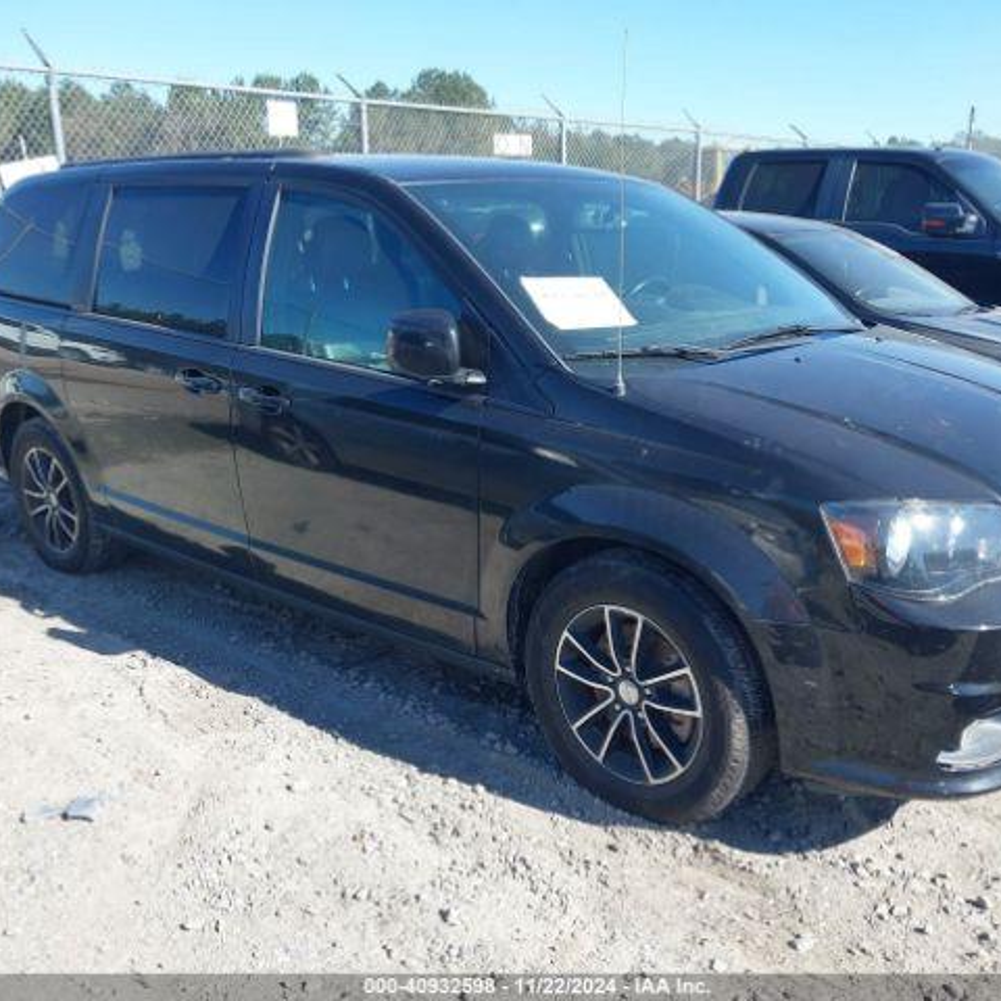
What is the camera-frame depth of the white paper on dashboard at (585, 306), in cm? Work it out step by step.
Edges: (520, 279), (636, 322)
Actual span across the line of sight ≈ 39.0 cm
Span in the image = √((636 - 520)² + (322 - 279)²) = 124 px
Focal length ≈ 1110 px
Depth = focal length · actual span / span in the image = 1110 · 39.0 / 124 = 349.1 cm
